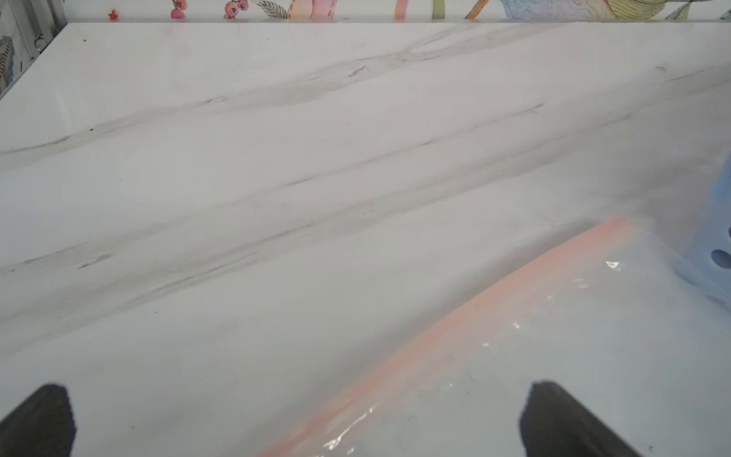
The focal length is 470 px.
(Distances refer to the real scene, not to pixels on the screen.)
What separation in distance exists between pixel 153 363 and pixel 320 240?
0.308 feet

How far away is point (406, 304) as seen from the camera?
0.749 feet

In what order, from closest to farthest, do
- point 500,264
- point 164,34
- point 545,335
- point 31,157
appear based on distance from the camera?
point 545,335 < point 500,264 < point 31,157 < point 164,34

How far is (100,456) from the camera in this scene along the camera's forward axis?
0.576 ft

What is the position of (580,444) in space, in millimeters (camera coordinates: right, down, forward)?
(34, 32, 90)

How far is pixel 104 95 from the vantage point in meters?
0.315

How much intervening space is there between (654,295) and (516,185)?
0.257 feet

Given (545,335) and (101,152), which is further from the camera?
(101,152)

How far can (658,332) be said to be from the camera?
23.3 centimetres

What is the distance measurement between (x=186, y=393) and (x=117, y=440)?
28 mm

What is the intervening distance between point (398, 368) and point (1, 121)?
30.1cm

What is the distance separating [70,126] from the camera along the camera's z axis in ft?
0.956

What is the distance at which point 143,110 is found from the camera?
306 mm

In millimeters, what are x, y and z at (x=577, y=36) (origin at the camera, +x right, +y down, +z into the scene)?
(176, -153, 407)

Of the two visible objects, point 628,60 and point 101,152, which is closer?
point 101,152

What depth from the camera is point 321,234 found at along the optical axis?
0.820 ft

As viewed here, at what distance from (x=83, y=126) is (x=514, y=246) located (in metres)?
0.276

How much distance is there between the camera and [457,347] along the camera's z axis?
0.714 feet

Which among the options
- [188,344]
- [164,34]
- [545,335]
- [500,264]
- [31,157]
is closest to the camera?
[188,344]

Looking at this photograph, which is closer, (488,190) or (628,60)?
(488,190)

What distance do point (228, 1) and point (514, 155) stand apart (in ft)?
0.984

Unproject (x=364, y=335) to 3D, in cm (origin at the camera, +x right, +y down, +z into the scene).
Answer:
(-0.2, 4.1, 21.7)

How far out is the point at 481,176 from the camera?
0.945 feet
